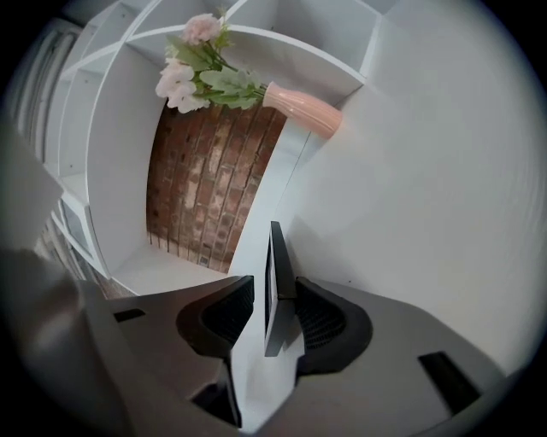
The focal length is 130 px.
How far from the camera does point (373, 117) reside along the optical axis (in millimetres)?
105

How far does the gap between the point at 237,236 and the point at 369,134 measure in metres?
0.541

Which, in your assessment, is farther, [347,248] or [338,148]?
[338,148]

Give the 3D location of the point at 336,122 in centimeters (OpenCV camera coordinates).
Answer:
(9.6, -14.9, 16.8)

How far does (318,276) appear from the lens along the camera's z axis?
0.416ft

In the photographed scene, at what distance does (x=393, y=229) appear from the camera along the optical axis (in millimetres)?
70

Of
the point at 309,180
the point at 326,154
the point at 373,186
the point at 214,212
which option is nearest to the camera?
the point at 373,186

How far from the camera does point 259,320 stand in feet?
0.724

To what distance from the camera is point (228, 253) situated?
0.575 m

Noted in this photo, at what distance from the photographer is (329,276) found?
11.2 centimetres

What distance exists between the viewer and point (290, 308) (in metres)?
0.085

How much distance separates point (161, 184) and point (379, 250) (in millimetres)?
669

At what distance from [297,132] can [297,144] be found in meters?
0.035

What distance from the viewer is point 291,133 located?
1.099 feet

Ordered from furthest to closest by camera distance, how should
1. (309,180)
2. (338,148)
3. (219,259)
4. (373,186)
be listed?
1. (219,259)
2. (309,180)
3. (338,148)
4. (373,186)

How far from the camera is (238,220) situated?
0.516 metres

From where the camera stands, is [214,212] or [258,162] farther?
[214,212]

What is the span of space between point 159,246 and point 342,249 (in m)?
0.804

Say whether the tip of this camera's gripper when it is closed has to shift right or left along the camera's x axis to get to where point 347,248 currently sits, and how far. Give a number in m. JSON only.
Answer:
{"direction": "right", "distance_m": 0.071}

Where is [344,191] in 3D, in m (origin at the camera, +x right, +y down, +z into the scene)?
(0.076, -0.027, 0.131)

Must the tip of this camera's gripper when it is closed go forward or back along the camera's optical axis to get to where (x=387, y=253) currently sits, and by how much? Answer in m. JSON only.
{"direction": "back", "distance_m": 0.038}

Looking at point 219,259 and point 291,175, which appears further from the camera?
point 219,259

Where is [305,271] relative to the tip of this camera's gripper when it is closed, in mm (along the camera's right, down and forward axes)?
(44, 16, 45)

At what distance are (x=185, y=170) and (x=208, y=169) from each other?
0.101 metres

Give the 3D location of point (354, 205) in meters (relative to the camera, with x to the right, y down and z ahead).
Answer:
(0.075, -0.011, 0.113)

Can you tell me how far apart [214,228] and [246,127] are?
1.355 ft

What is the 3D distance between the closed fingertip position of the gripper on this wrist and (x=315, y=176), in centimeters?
18.1
